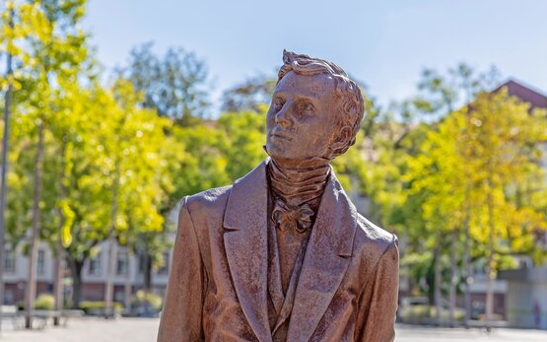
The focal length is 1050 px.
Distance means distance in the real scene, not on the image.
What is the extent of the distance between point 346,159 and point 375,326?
41.1 m

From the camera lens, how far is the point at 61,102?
25.9 m

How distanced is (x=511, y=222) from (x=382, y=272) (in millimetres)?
34740

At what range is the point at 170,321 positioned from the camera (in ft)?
11.3

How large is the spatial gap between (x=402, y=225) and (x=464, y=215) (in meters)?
9.05

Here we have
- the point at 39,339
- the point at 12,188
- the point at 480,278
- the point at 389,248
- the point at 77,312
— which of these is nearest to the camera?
the point at 389,248

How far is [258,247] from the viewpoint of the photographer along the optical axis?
340 cm

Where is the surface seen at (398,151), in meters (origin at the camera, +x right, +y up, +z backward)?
(6.23, 0.98, -52.17)

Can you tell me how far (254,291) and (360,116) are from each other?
0.72 meters

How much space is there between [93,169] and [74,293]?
832 centimetres

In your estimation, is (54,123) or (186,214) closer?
(186,214)

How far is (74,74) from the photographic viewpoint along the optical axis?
2539cm

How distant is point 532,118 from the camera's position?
38.6 metres

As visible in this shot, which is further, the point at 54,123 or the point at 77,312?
the point at 77,312

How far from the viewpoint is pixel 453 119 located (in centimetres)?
3777

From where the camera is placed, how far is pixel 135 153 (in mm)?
36243

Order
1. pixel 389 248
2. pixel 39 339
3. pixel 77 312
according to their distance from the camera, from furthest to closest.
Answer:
1. pixel 77 312
2. pixel 39 339
3. pixel 389 248

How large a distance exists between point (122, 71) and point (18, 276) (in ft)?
65.9

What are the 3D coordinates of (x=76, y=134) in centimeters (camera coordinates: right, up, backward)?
(-525, 97, -2783)

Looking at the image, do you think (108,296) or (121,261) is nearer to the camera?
(108,296)

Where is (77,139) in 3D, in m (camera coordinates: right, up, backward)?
(-5.22, 0.84, -27.82)

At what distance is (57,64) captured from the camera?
83.0 ft

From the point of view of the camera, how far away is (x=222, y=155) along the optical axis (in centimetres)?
4533
